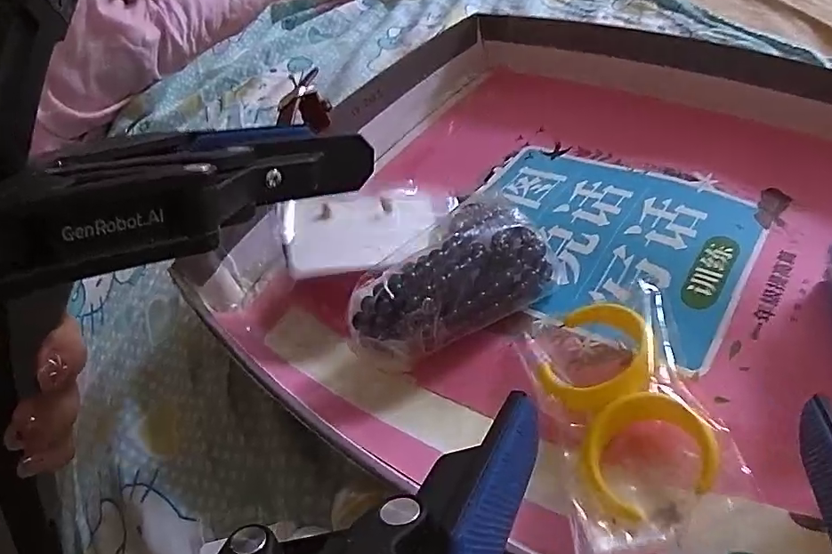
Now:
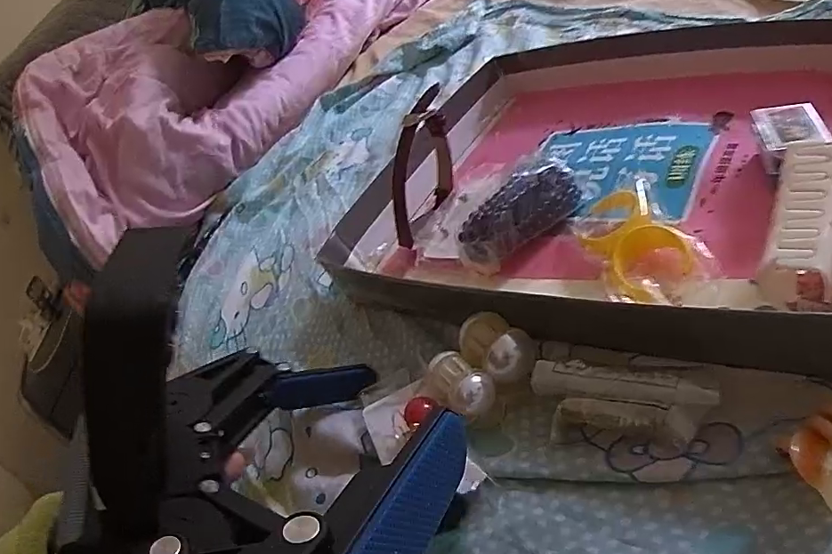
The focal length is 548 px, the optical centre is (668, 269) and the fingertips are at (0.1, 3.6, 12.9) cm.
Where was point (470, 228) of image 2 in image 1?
[372, 312]
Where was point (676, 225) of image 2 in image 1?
[691, 381]
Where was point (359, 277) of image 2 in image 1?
[210, 319]
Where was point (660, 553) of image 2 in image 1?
out of view
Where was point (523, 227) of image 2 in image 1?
[455, 319]
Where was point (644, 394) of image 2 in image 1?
out of view
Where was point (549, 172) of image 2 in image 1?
[509, 237]
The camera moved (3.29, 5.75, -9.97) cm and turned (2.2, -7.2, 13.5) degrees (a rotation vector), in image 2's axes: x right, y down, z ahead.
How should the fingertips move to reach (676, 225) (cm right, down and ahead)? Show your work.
In image 1: (691, 381)
Lens distortion: small
Corrected for the turn = (691, 381) rotated by (-2.2, 7.2, -13.5) degrees = (789, 388)
Parallax in y = 388 - 225 = 163 px
Pixels from centre = 388 - 269 = 119 px
Depth = (focal length * move down - pixels from centre * move ahead) / parallax = (548 * 5.75 - 119 * (-9.97)) / 163 = (3151 - (-1186.43)) / 163 = 4337.43 / 163 = 26.6 cm
Right of the camera = (x - centre x) * depth / focal length = (676 - 668) * 26.6 / 548 = 0.4 cm
Down from the camera = (y - centre y) * depth / focal length = (225 - 269) * 26.6 / 548 = -2.1 cm
From the fingertips = (right, down, depth) - fingertips = (0.4, -2.1, 26.6) - (0.1, 3.6, 12.9) = (0.3, -5.7, 13.7) cm
Is that point where the fingertips would close? no
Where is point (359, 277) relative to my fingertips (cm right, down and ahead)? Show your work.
In image 1: (210, 319)
Lens distortion: too large to triangulate
Depth ~ 25.8 cm
Right of the camera ~ -16.4 cm
Down from the camera ~ 0.4 cm
From the fingertips = (right, down, depth) - fingertips = (-16.4, 0.4, 25.8) - (0.1, 3.6, 12.9) = (-16.5, -3.2, 12.9) cm
Is that point where the fingertips would close? no
